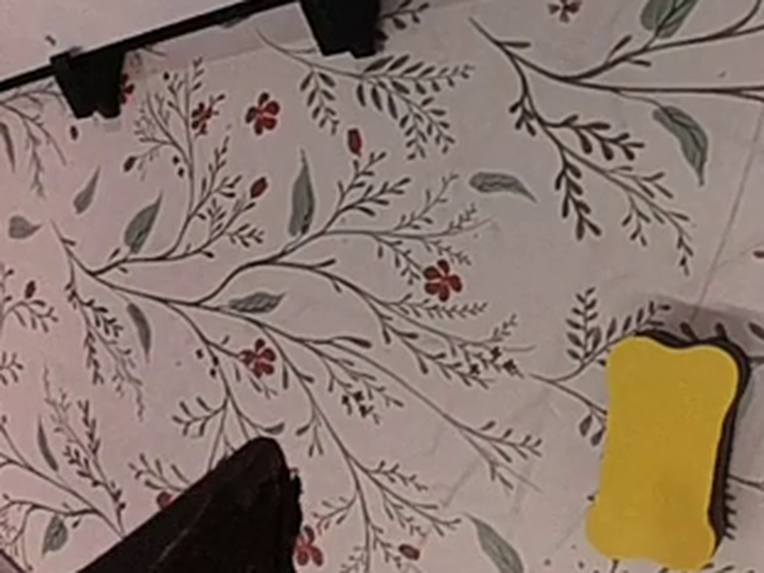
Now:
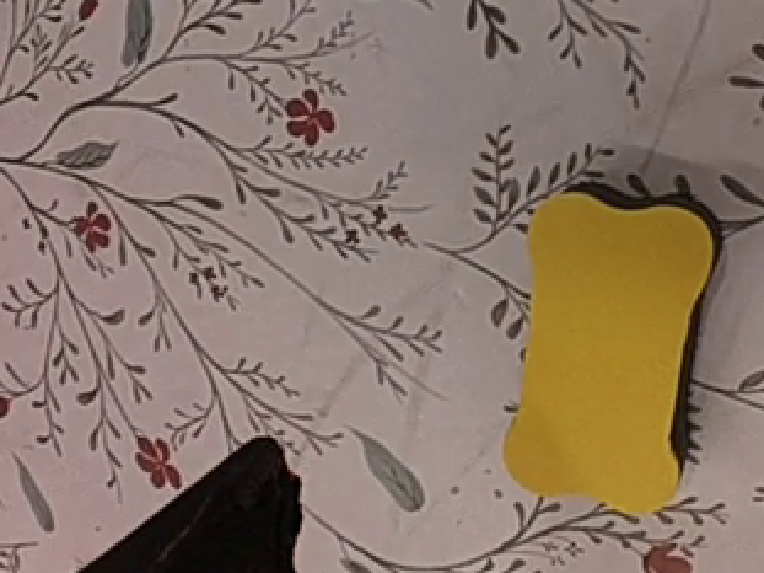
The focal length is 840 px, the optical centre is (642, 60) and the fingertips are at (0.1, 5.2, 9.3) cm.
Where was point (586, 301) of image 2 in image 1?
[648, 415]
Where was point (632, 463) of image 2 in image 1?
[680, 533]
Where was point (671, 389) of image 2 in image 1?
[709, 477]
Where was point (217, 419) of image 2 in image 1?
[358, 509]
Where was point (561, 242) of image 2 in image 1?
[630, 372]
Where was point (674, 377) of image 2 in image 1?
[710, 468]
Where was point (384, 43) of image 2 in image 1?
[499, 226]
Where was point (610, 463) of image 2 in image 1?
[665, 535]
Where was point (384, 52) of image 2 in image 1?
[499, 233]
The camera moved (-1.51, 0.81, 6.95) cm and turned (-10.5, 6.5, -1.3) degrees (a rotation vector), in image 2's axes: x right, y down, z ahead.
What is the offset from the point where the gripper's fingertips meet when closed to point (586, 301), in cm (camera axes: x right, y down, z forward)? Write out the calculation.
Match in image 1: (648, 415)
Lens distortion: too large to triangulate
Estimated depth ~ 16.8 cm
Right of the camera ~ -1.1 cm
Down from the camera ~ 5.0 cm
From the fingertips = (right, down, depth) - fingertips = (-1.1, 5.0, 16.8) - (0.1, 5.2, 9.3) = (-1.2, -0.2, 7.5) cm
Would the fingertips close on that exact spot? no
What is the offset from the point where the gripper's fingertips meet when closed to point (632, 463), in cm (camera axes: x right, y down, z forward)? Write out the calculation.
Match in image 1: (680, 533)
Lens distortion: too large to triangulate
Estimated depth ~ 16.3 cm
Right of the camera ~ -0.2 cm
Down from the camera ~ 8.5 cm
From the fingertips = (right, down, depth) - fingertips = (-0.2, 8.5, 16.3) - (0.1, 5.2, 9.3) = (-0.3, 3.3, 7.0) cm
Would the fingertips close on that exact spot? no
